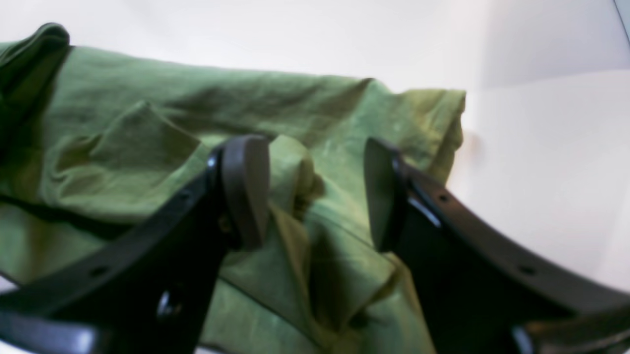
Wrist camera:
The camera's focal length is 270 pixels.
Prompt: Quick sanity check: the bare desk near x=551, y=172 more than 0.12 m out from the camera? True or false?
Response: True.

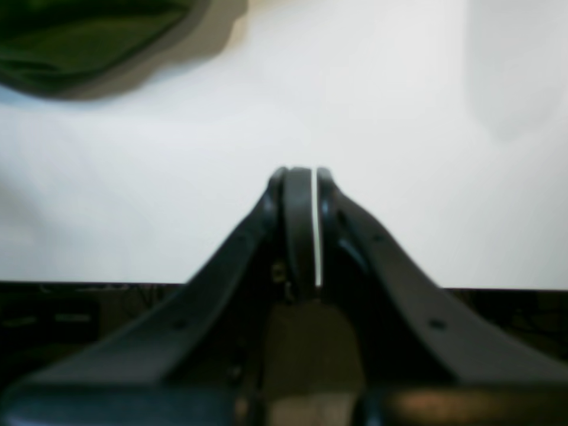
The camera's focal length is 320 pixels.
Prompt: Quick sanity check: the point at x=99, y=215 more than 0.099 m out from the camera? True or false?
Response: True.

